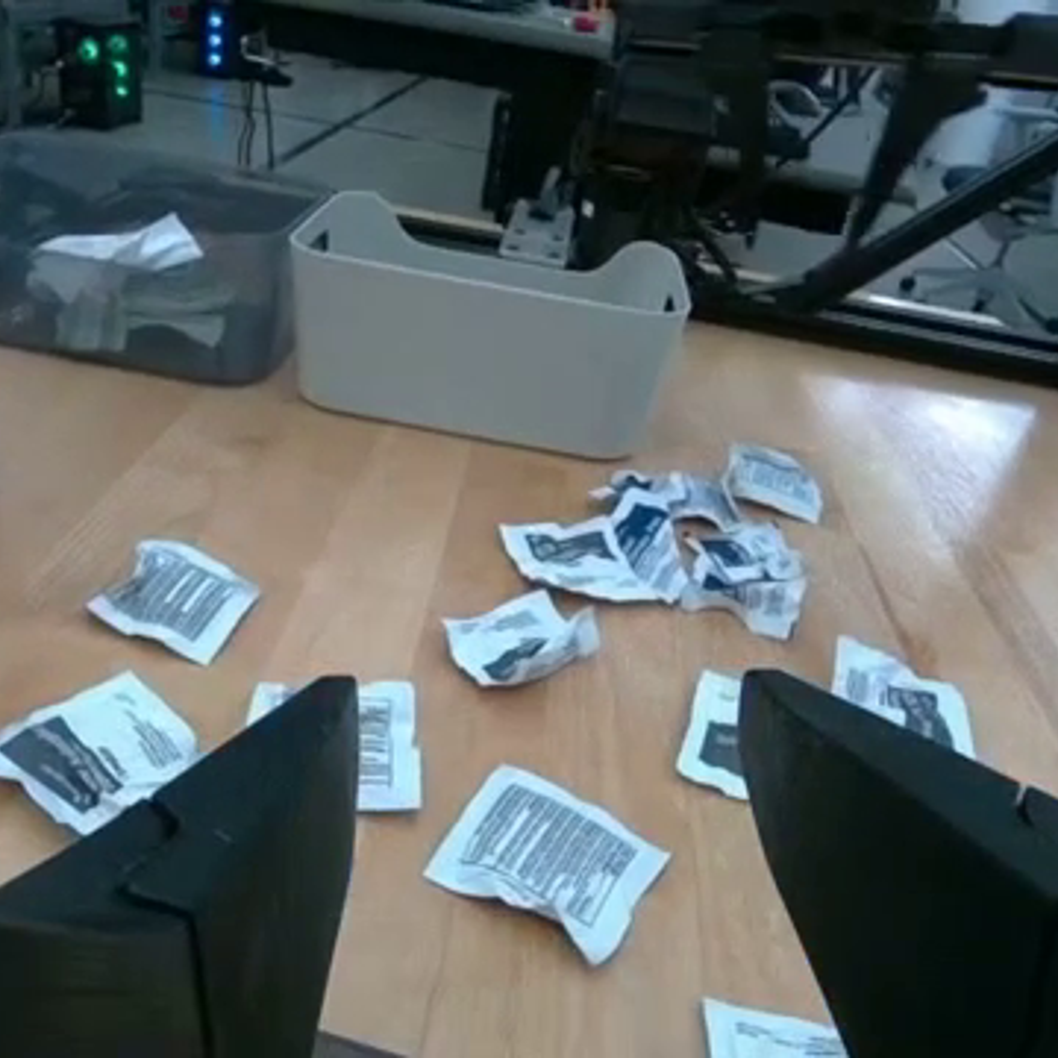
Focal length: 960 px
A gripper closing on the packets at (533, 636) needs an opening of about 5 cm.
